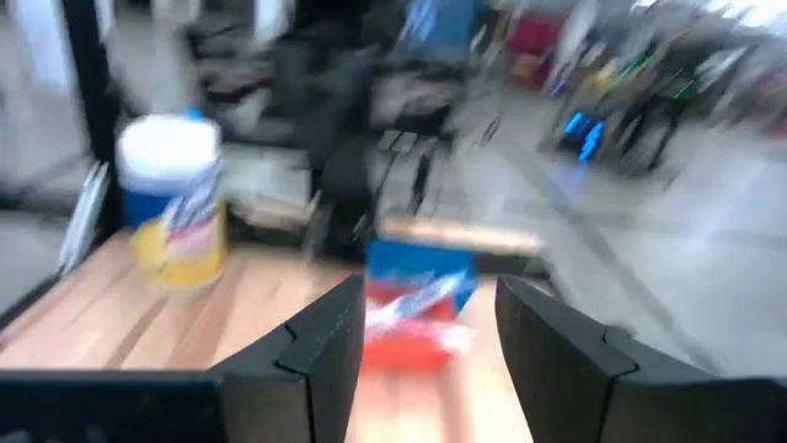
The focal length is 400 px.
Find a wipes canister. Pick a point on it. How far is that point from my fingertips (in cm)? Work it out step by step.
Where the fingertips would meet: at (432, 291), depth ≈ 10.9 cm
Wipes canister: at (167, 143), depth ≈ 45.6 cm
Forward = object depth − fingertip depth = 45.6 − 10.9 = 34.7 cm
Right of the fingertips ≈ -27.0 cm
Down from the fingertips ≈ -11.0 cm
Total distance = √(forward² + right² + down²) = √(34.7² + (-27.0)² + (-11.0)²) = 45.3 cm
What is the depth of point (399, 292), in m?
0.53
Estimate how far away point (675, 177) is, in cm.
441.2
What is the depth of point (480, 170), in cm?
366.7
